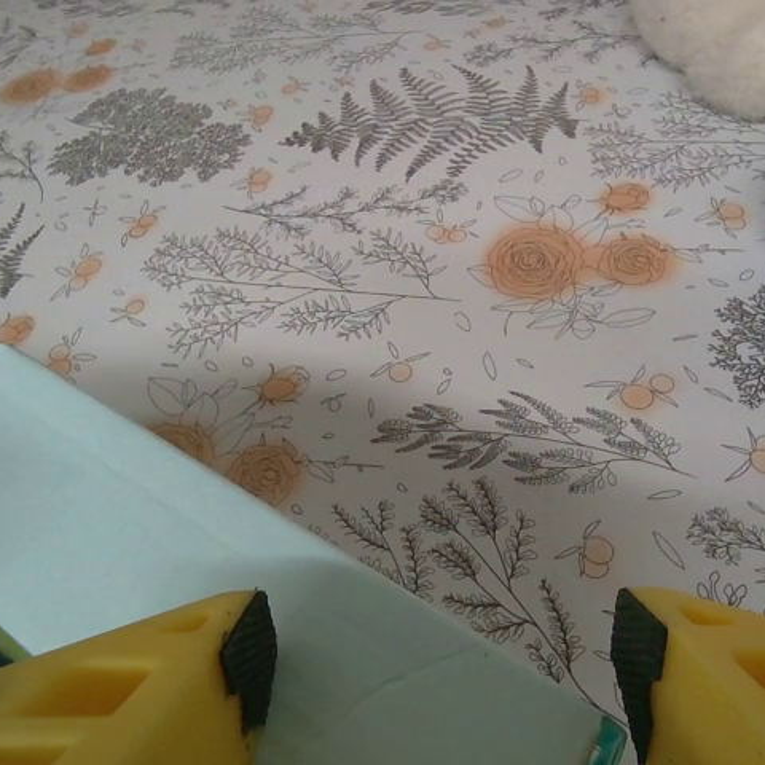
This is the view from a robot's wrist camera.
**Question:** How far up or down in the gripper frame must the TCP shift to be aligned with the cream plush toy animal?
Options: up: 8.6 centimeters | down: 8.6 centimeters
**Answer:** up: 8.6 centimeters

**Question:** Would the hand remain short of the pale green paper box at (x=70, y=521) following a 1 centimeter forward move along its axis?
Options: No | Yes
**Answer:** Yes

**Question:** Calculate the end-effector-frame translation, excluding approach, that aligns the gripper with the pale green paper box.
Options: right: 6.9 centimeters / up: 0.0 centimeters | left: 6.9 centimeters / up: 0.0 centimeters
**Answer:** left: 6.9 centimeters / up: 0.0 centimeters

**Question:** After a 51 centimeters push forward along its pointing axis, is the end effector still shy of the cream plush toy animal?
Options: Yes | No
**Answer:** No

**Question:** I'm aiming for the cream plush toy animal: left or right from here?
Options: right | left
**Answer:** right

